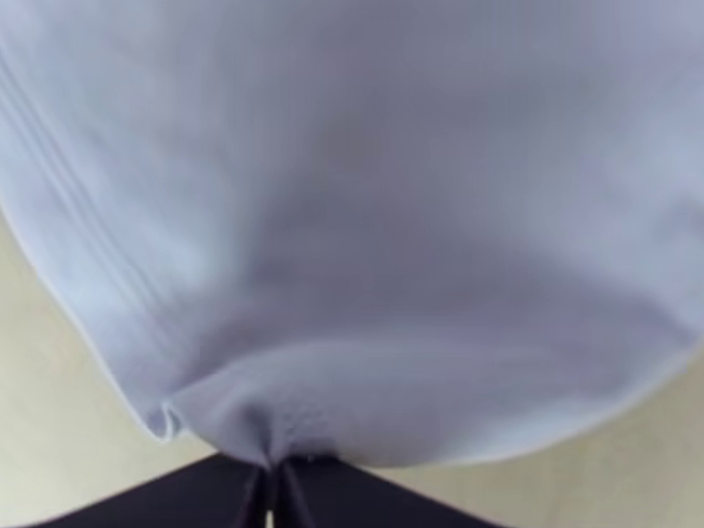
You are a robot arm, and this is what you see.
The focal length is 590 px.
dist the spot at pixel (601, 495) to the spot at pixel (359, 136) (cm) = 13
direct distance the spot at pixel (131, 417)–the spot at pixel (329, 239) (cm) = 6
the spot at pixel (329, 239) distance to camera (cm) = 13
nearest to cam (the spot at pixel (601, 495)|the spot at pixel (131, 417)) = spot at pixel (131, 417)
the spot at pixel (408, 215) observed depth (cm) = 13
camera depth of the spot at pixel (359, 136) (cm) = 13
estimated depth of the spot at pixel (383, 518) (cm) = 6
the spot at pixel (601, 92) camera range (cm) = 14
